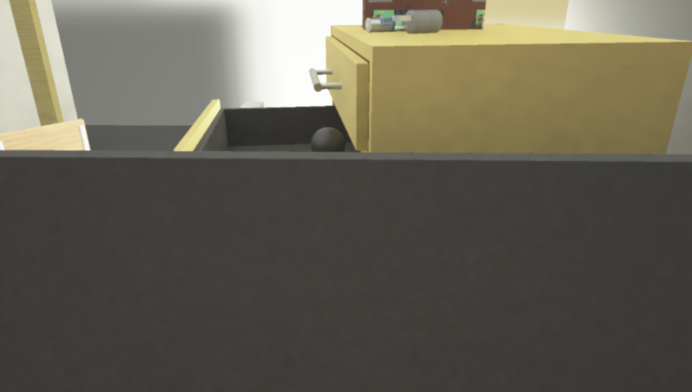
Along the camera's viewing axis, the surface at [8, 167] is 39.6 cm out.
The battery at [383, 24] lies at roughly 62.0 cm from the camera.
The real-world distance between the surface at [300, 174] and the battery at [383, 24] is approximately 32.3 cm.
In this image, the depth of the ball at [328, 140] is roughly 73.7 cm.
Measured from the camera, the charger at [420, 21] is 57.9 cm away.
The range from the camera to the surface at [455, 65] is 43.6 cm.
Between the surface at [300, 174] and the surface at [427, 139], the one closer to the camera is the surface at [300, 174].
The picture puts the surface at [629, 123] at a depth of 47.9 cm.
